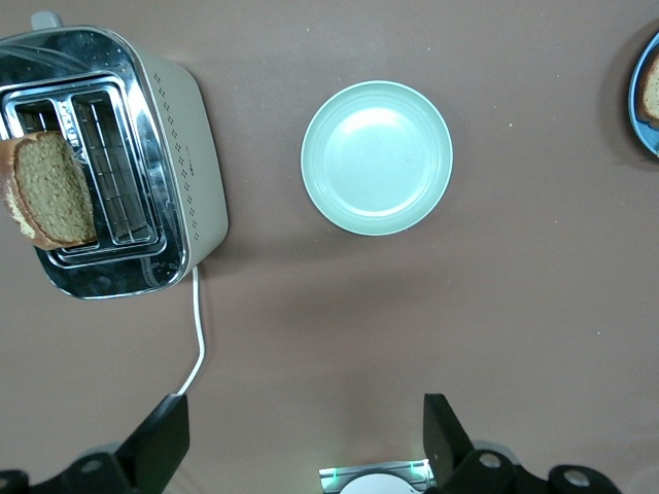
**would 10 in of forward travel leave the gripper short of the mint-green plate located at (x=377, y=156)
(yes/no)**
Yes

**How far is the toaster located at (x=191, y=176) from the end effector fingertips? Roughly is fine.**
Roughly 33 cm

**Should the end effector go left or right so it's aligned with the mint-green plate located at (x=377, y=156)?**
Right

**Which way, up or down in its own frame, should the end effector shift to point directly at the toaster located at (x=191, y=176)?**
Up

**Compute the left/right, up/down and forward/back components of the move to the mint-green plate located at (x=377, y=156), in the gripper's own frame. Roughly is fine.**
Right 7 cm, up 16 cm and forward 39 cm

